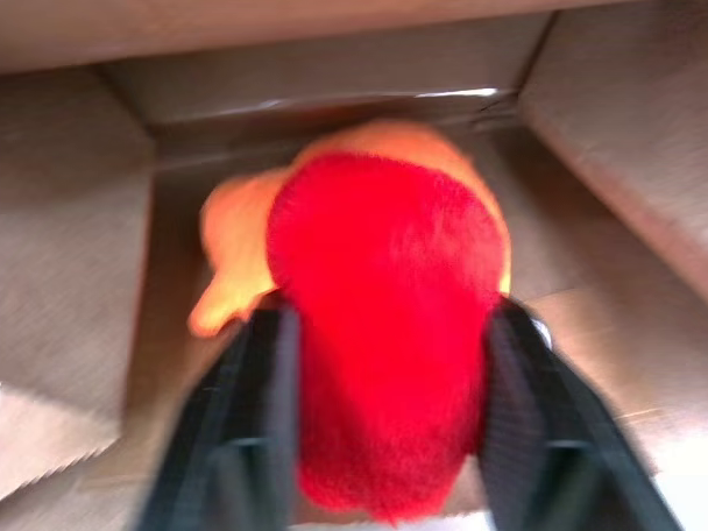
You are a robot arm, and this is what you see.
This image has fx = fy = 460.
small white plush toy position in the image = not found
depth of point [356, 302] = 79 millimeters
lens-to-red toy seen at [386, 352] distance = 75 millimeters
